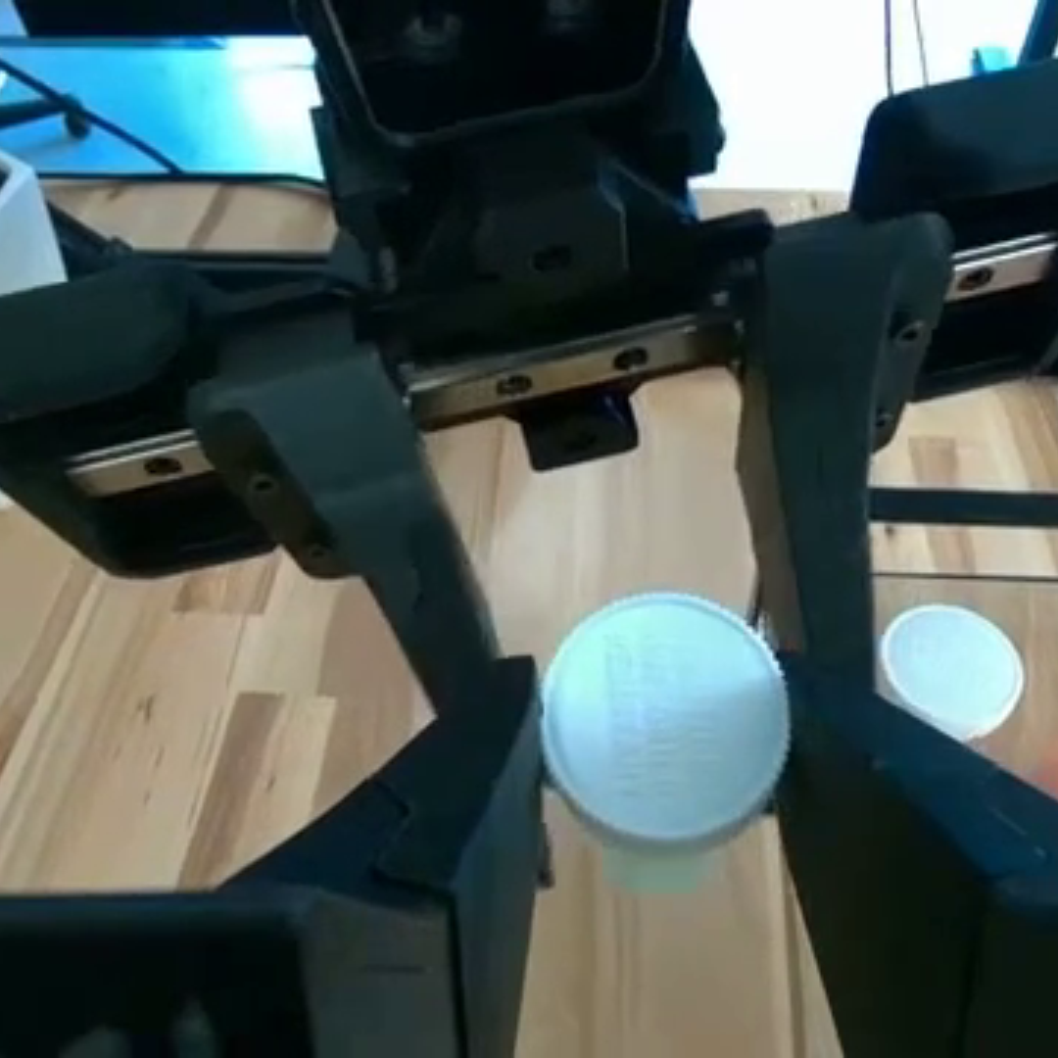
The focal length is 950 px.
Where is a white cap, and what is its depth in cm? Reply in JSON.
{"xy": [950, 656], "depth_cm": 17.8}
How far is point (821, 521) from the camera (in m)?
0.140
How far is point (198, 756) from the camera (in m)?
0.394
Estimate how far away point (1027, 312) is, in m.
0.168
